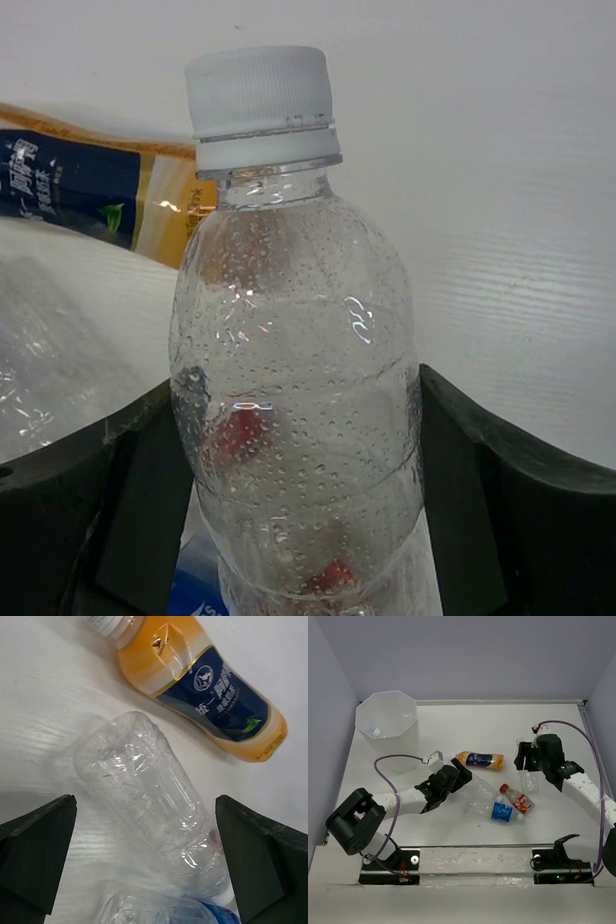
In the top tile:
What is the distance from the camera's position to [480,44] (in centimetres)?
26.9

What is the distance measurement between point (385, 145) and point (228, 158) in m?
0.195

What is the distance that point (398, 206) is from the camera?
275mm

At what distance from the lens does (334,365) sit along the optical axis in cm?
10.5

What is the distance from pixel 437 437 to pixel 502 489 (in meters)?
0.042

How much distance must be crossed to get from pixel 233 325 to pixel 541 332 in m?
0.207

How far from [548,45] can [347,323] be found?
0.799ft

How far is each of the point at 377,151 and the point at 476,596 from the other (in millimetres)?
237

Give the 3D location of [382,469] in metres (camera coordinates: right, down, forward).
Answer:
(0.017, 0.037, 0.114)

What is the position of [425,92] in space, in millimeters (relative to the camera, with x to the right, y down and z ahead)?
(64, -117, 274)

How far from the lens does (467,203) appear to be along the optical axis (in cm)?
26.9

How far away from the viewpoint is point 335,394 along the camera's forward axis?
4.16 inches

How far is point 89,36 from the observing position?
12.34 inches

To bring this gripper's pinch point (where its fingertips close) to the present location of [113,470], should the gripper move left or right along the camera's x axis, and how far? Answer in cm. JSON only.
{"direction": "left", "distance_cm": 3.3}

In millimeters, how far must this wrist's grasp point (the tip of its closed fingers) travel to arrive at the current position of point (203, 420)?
44

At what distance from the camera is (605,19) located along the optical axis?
0.845 ft

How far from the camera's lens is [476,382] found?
26.5 cm

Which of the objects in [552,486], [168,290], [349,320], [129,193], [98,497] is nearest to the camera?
[552,486]

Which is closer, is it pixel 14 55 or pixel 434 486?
pixel 434 486

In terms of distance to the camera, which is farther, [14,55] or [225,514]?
[14,55]

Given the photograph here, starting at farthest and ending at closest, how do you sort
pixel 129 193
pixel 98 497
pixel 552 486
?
1. pixel 129 193
2. pixel 98 497
3. pixel 552 486

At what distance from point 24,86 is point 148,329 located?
6.83 inches

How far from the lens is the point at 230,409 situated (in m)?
0.107

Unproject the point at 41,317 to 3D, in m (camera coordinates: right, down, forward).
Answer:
(-0.163, 0.006, 0.315)

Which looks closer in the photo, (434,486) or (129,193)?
(434,486)

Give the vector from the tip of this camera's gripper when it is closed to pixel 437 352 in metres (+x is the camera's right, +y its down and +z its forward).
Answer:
(0.070, 0.003, 0.121)

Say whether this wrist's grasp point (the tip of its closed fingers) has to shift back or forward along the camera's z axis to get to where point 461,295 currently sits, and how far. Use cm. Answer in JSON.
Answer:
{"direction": "forward", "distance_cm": 11.9}
